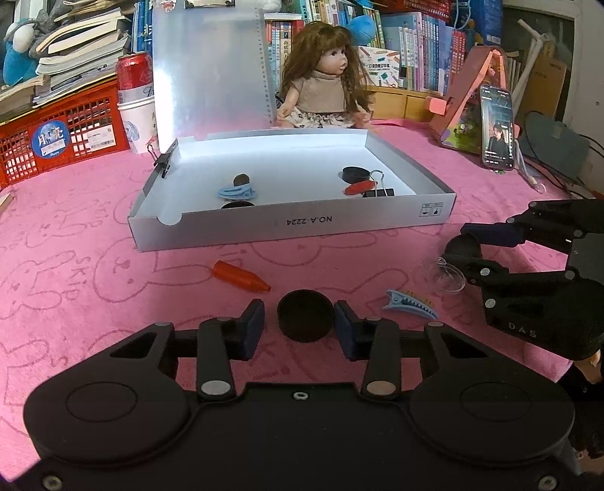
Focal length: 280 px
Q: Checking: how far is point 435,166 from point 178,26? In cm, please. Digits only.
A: 52.6
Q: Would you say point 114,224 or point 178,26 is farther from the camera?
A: point 178,26
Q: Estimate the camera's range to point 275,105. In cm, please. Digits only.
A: 48.6
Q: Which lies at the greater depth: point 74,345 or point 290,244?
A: point 290,244
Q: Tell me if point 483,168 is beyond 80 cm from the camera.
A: Nope
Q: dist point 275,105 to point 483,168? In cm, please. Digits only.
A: 41.2
